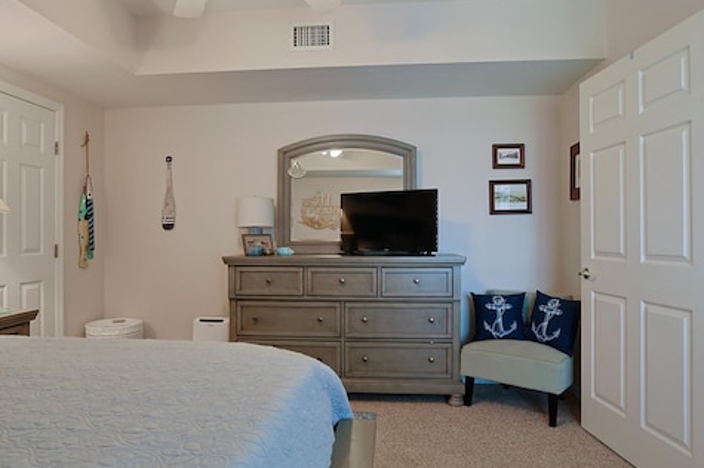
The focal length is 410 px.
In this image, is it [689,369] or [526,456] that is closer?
[689,369]

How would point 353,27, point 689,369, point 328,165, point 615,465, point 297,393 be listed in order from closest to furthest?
point 297,393
point 689,369
point 615,465
point 353,27
point 328,165

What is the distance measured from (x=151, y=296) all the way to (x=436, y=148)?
2755 millimetres

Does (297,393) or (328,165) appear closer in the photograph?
(297,393)

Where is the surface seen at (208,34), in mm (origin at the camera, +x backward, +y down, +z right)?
(-2855, -1399, -1010)

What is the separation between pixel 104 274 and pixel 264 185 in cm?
163

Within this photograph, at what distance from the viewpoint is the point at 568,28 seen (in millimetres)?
2719

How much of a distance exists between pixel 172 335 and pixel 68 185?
1.48 m

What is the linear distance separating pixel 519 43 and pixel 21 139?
343cm

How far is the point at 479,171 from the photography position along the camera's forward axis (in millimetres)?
3384

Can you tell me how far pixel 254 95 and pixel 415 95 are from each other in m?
1.31

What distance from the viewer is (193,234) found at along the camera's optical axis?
356 centimetres

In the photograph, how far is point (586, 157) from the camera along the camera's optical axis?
2466mm

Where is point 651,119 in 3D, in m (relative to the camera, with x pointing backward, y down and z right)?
(-2.00, -0.55, 1.43)

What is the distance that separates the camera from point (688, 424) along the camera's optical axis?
183 cm

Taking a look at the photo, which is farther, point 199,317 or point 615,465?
point 199,317

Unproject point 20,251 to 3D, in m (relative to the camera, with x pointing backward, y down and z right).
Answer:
(-2.79, 0.11, -2.28)

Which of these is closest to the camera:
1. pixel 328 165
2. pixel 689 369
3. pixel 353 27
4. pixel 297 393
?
pixel 297 393

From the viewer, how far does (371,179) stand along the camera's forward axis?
3423 mm

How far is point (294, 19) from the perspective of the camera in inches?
111

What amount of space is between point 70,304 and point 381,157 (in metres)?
2.75

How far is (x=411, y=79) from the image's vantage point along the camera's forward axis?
3.00m

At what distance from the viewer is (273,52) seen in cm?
282
